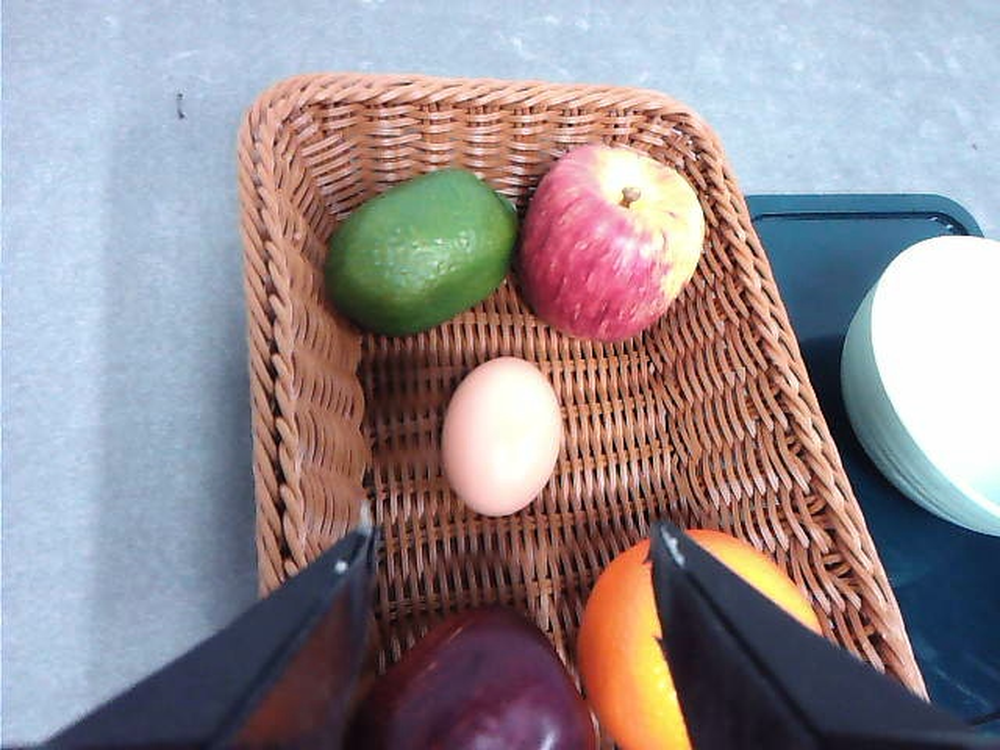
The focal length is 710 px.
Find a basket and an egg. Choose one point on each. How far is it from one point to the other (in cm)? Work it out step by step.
Basket: at (299, 392), depth ≈ 22.5 cm
Egg: at (500, 436), depth ≈ 24.7 cm
Offset across the image ≈ 6.5 cm
Depth offset = 24.7 - 22.5 = 2.2 cm
Straight-line distance = √(offset across the image² + depth offset²) = √(6.5² + 2.2²) = 6.9 cm
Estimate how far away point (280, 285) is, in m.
0.23
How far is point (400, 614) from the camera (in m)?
0.25
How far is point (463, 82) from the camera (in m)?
0.29
